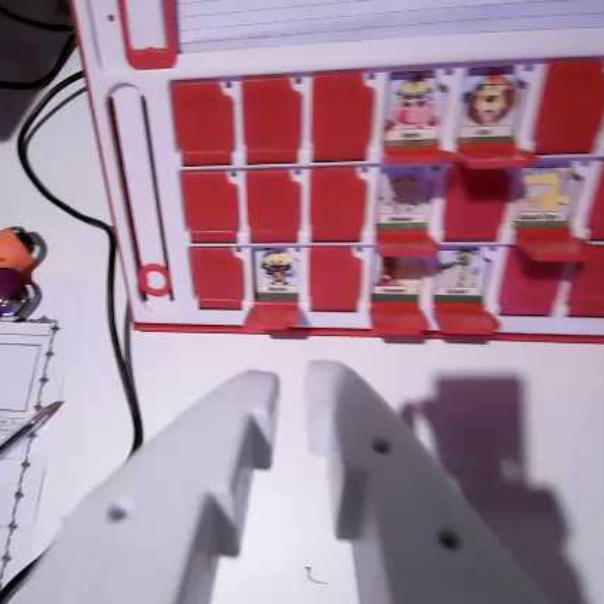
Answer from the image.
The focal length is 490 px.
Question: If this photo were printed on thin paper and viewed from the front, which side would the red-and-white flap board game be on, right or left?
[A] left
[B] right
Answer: B

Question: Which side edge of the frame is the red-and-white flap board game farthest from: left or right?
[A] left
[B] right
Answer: A

